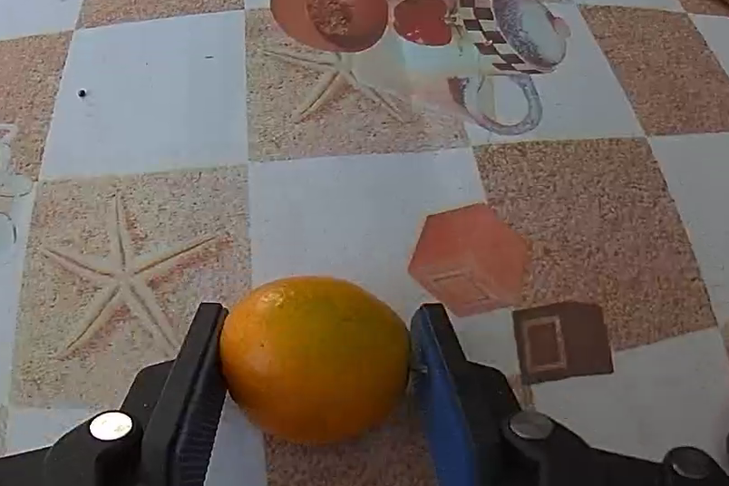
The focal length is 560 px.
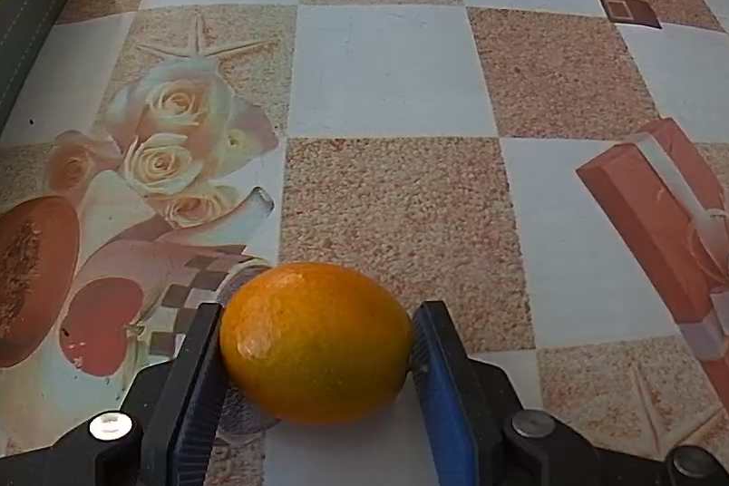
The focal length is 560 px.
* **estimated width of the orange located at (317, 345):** 4 centimeters.
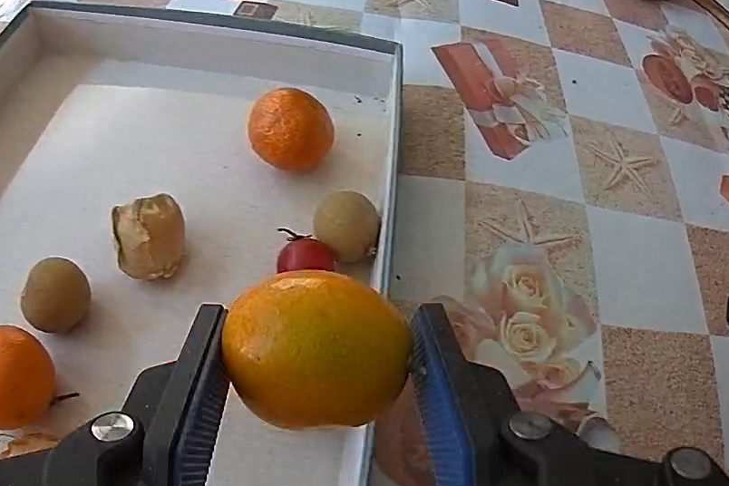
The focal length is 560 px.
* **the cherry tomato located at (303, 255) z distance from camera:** 20 centimeters.
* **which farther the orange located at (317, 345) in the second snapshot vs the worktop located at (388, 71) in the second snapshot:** The worktop.
